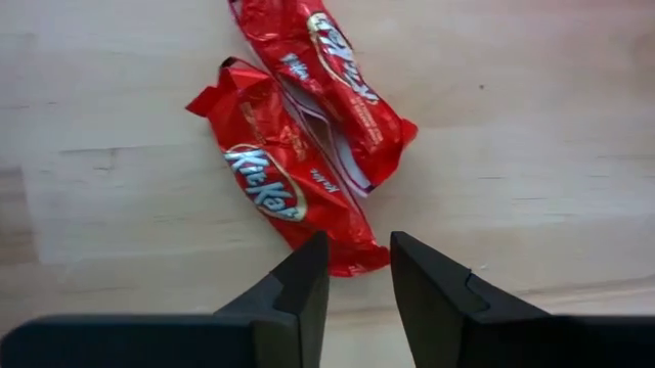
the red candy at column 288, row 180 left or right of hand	left
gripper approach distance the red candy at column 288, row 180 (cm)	1.1
